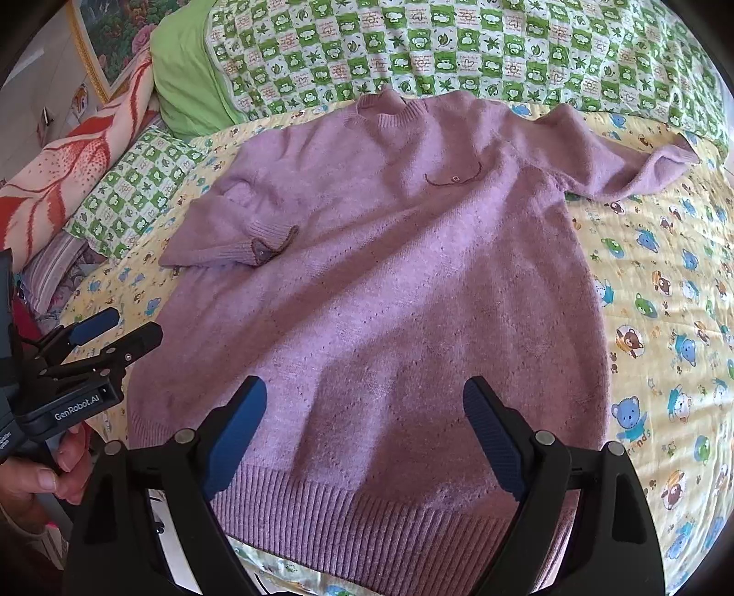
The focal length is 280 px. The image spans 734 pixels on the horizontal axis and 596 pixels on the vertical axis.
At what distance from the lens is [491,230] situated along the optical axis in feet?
0.827

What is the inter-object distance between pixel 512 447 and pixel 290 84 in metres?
0.638

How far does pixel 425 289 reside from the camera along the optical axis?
232 millimetres

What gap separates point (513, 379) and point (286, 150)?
1.441ft

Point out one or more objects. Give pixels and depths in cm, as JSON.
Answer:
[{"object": "hem", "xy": [367, 518], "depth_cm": 14.0}]

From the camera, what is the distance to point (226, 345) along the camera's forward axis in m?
0.238

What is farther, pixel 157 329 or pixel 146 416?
pixel 146 416

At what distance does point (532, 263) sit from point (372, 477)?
21.3 cm

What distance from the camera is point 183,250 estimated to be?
1.106 feet

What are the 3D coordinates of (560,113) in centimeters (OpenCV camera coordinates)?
(26.9, -25.8, 24.9)

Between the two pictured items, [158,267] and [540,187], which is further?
[158,267]

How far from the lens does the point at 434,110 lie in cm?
34.4

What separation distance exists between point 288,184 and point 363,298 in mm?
223

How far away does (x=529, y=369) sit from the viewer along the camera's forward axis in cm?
16.3

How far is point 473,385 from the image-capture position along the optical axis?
0.100 m

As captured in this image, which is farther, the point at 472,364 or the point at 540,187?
the point at 540,187

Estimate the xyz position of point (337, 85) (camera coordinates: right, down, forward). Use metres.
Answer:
(-0.053, -0.423, 0.432)

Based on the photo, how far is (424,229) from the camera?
24.4cm
